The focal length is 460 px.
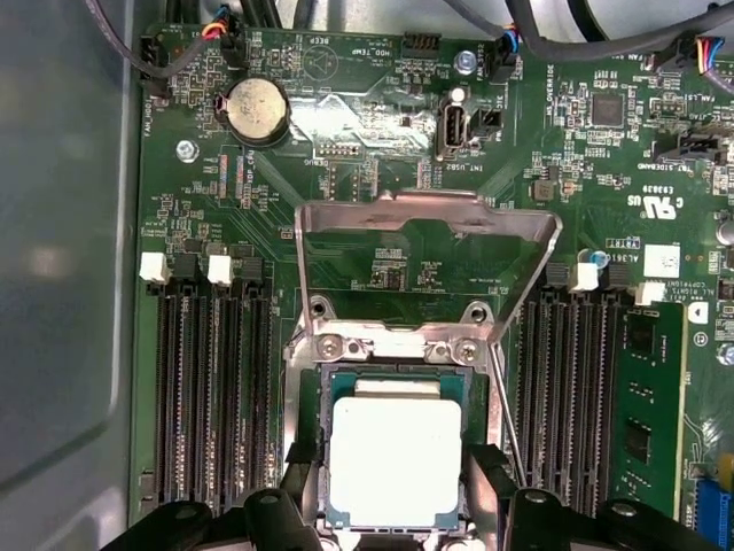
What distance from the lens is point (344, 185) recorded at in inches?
6.18

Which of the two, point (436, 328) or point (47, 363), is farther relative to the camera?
point (436, 328)

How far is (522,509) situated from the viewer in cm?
9.8

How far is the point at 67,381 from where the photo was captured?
123 millimetres

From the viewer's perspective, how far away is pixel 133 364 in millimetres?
152

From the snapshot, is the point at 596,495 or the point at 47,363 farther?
the point at 596,495

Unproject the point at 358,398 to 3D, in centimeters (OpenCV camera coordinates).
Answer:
(-0.3, 3.9, 14.9)

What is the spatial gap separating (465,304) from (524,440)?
0.052m

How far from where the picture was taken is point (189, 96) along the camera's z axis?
0.155m

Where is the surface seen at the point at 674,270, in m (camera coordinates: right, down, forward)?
(0.111, -0.004, 0.162)

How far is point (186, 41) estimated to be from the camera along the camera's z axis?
154 millimetres

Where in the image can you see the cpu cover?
(424, 208)

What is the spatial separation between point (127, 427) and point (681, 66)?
0.228 m

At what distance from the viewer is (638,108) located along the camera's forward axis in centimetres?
16.1

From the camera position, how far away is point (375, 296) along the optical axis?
6.21 inches

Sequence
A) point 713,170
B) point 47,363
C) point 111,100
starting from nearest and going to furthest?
point 47,363 → point 111,100 → point 713,170

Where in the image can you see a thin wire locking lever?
(509,426)

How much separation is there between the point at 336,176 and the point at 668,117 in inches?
4.76

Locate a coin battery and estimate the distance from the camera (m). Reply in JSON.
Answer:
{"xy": [254, 111], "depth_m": 0.150}

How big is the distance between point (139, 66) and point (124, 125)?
0.076 ft
